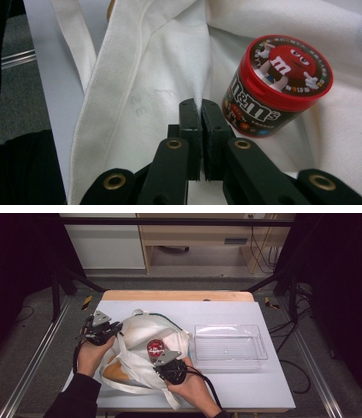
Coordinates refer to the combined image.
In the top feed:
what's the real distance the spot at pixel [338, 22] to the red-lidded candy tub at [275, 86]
around 9.9 centimetres
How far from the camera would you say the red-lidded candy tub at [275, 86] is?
around 12.5 centimetres
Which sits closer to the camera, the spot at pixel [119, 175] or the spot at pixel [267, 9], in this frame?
the spot at pixel [119, 175]
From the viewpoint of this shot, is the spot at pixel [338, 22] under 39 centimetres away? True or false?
true
